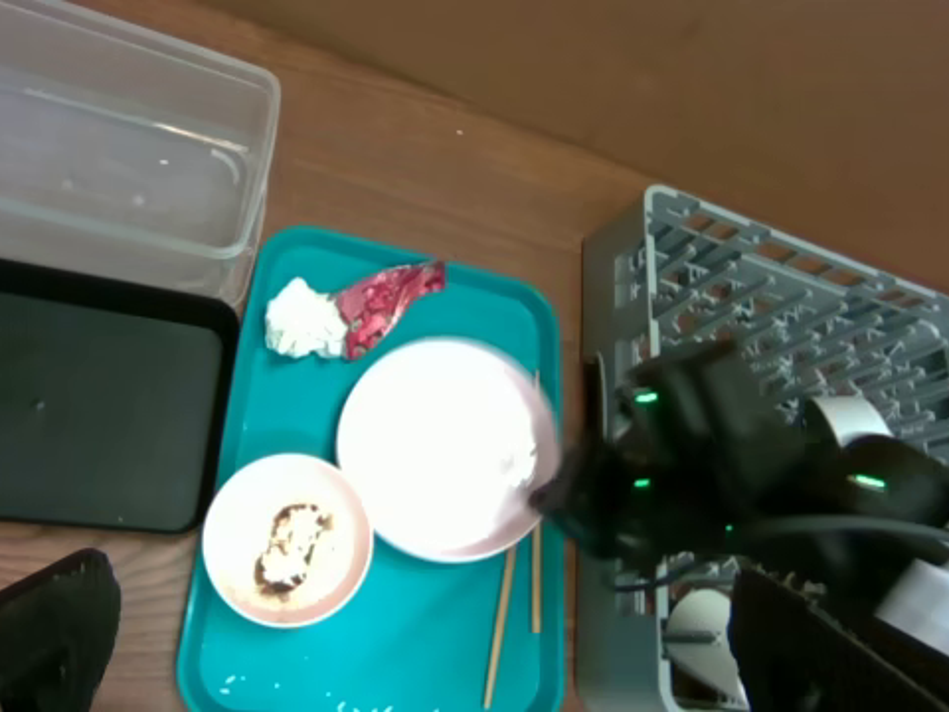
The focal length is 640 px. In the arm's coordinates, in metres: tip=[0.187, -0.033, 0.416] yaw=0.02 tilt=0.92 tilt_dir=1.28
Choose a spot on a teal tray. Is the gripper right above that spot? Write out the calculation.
Teal tray: pixel (392, 659)
Spot straight below the gripper: (202, 619)
Error right in the image ≈ 0.143 m
Error up in the image ≈ -0.027 m
Image right, in the arm's axes = (cos(yaw), sin(yaw)) = (cos(0.02), sin(0.02)) = (1.000, 0.020)
Image up, in the arm's axes = (-sin(yaw), cos(yaw)) = (-0.020, 1.000)
Move = error right · image right + error up · image up = 0.143 · (1.000, 0.020) + (-0.027) · (-0.020, 1.000) = (0.144, -0.024) m
Goal = tip + move = (0.187, -0.033) + (0.144, -0.024) = (0.331, -0.057) m
Distance to move = √(0.144² + (-0.024)²) = 0.146 m
Lined up (within 0.02 m)? 0.146 ≥ 0.02, so no
